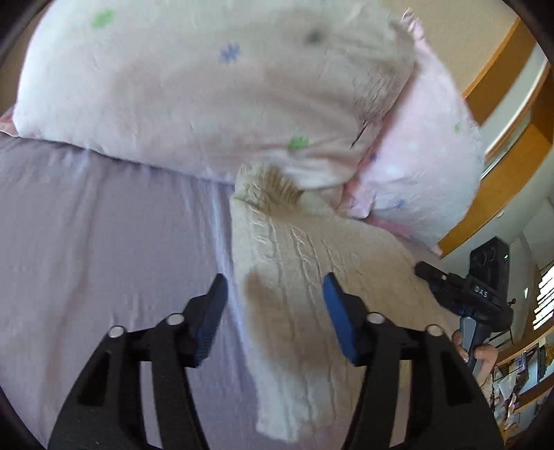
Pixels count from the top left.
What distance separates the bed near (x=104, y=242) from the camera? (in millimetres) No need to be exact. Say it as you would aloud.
one hundred twenty-eight millimetres
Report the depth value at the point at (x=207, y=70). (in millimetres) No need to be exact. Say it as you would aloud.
one hundred thirty-four millimetres
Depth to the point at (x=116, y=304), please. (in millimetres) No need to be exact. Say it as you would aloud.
one hundred eleven millimetres
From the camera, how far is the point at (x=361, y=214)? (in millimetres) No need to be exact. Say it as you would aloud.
three hundred twenty-five millimetres
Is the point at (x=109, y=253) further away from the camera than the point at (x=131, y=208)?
nope
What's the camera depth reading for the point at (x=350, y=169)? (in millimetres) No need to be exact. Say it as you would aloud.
two hundred eighty-six millimetres
